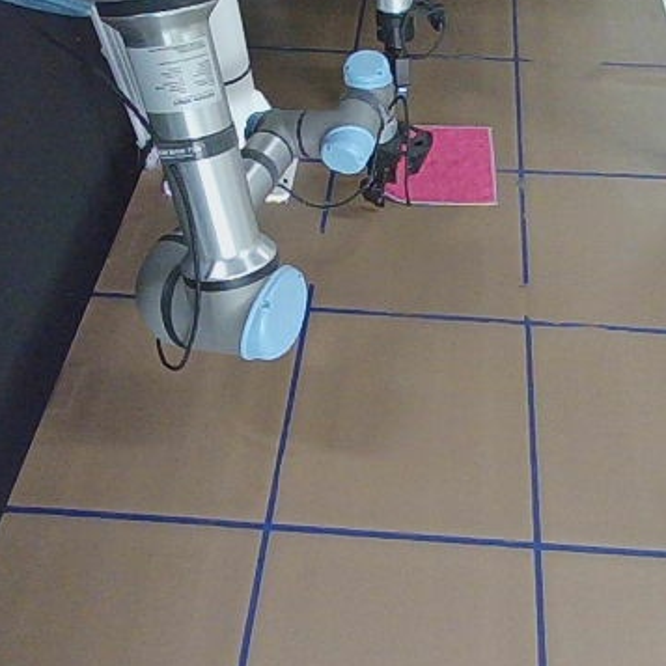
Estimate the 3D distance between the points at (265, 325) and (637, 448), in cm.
64.5
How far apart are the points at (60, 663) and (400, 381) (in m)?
0.630
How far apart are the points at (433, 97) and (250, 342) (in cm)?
101.9
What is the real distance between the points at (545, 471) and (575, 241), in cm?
49.8
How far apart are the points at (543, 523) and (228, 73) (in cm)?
94.8
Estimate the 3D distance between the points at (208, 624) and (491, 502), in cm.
43.9
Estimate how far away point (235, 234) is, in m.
0.771
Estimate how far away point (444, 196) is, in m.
1.420
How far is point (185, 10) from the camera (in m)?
0.632
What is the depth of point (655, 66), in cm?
169.1
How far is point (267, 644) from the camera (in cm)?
93.3
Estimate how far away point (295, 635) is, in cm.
94.0
